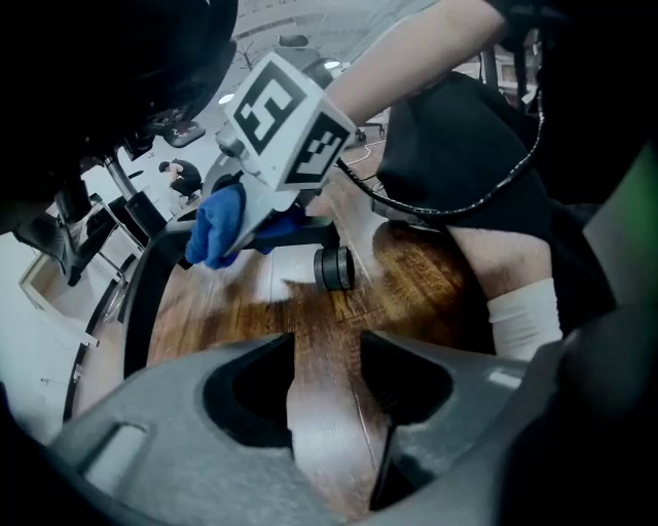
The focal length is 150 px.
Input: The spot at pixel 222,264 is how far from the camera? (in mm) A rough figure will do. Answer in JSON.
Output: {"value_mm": 169}
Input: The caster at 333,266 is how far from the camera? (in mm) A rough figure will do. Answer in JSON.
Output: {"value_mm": 191}
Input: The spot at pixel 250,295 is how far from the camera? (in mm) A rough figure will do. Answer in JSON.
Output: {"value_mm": 266}
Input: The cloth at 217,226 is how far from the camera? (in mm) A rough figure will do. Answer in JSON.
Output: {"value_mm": 117}
